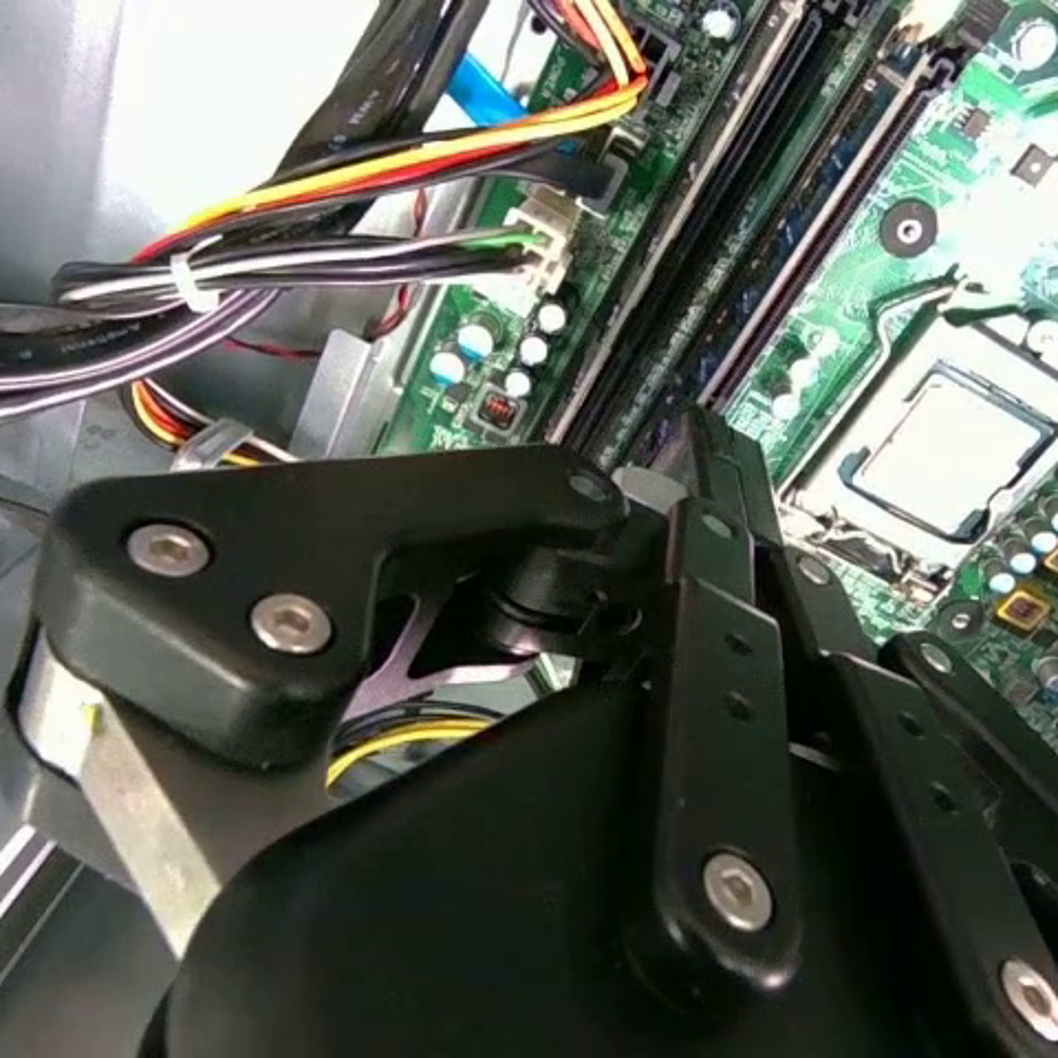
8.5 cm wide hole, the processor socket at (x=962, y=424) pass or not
yes
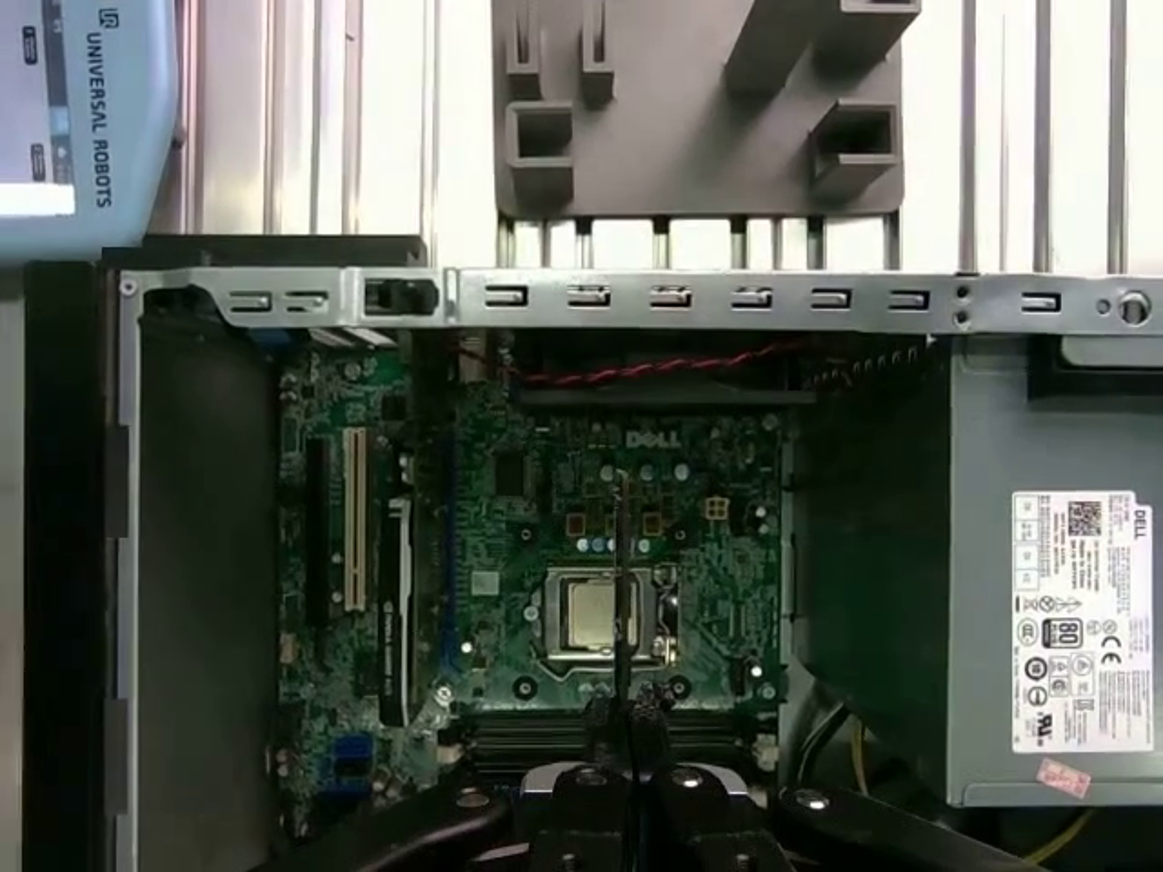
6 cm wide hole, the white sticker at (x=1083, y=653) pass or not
yes
